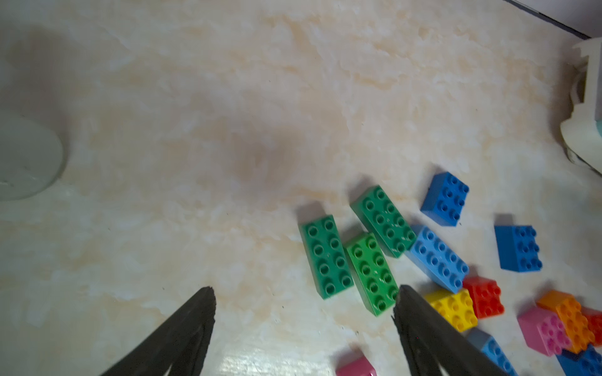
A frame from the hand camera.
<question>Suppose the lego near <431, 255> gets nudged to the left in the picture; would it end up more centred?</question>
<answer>yes</answer>
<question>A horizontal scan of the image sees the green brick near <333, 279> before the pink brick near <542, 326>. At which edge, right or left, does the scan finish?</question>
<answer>right</answer>
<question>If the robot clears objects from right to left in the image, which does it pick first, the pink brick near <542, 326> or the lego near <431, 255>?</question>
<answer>the pink brick</answer>
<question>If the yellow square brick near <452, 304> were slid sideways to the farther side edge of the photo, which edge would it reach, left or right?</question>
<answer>left</answer>
